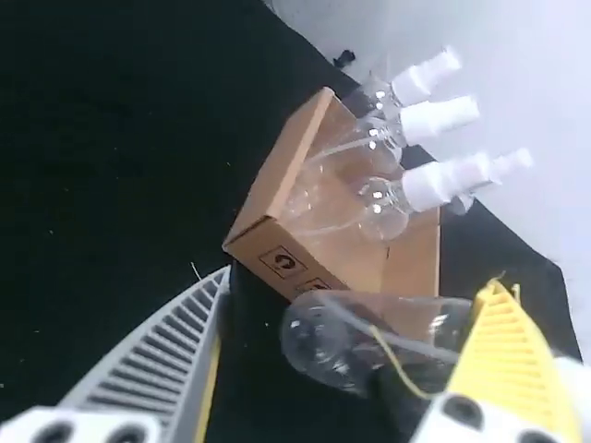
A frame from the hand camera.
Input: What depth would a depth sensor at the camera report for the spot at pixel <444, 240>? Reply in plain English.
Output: The depth is 47.6 cm.
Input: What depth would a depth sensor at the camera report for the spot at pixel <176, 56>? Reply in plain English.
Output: The depth is 32.1 cm.
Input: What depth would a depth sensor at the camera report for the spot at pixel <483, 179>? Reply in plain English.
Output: The depth is 20.4 cm.
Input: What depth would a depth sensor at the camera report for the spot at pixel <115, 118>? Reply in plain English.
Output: The depth is 26.0 cm.
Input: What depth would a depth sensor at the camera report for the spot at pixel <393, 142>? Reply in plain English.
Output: The depth is 25.8 cm.
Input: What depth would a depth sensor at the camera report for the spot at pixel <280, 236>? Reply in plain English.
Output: The depth is 23.5 cm.
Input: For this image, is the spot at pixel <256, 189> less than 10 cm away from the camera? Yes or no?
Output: no
